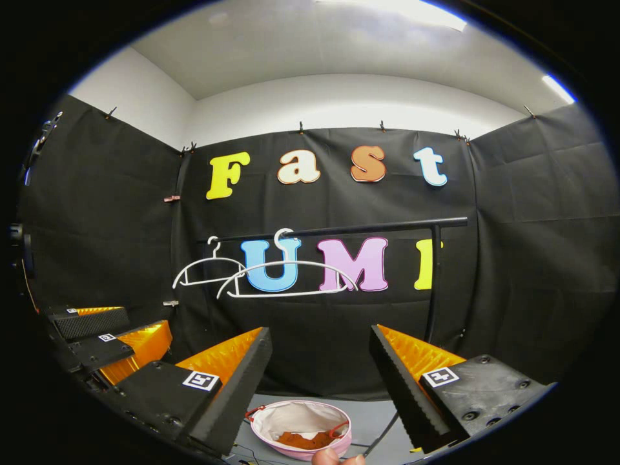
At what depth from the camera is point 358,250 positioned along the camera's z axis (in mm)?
998

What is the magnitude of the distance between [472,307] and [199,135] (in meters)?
2.257

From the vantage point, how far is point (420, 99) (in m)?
1.198

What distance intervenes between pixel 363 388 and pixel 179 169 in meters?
1.999

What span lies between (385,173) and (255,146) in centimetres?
80.5

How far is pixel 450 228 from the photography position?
0.974m

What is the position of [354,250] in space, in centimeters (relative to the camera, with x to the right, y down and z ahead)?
(22.2, 10.3, 99.9)

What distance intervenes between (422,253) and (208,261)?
116.6cm

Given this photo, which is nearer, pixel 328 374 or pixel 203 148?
pixel 328 374

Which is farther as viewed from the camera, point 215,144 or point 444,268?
point 215,144

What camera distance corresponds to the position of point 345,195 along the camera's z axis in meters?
1.089

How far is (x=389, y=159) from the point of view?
1.104 metres

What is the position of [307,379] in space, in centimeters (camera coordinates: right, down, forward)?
(-2.5, 97.4, 92.3)

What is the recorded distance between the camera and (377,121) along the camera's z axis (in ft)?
3.913

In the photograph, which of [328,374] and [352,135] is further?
[352,135]

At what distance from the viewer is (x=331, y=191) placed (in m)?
1.097

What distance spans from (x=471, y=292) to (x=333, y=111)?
1.625 metres

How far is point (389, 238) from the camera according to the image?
0.999 meters

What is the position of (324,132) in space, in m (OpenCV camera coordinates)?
(0.086, -0.721, 1.174)

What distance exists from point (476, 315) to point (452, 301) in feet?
0.713

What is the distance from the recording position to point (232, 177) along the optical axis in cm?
111.8
